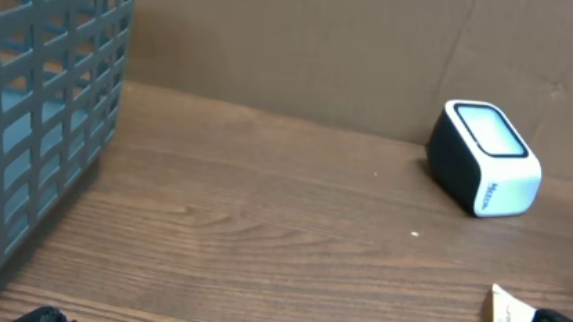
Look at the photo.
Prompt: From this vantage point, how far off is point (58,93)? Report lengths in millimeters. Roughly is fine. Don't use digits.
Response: Two hundred seventy-five millimetres.

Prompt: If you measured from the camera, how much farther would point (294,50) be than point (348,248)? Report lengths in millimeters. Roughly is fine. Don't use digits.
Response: One hundred ninety-seven millimetres.

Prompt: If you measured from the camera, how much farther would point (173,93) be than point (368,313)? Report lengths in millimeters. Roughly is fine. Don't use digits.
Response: Two hundred eighty-one millimetres.

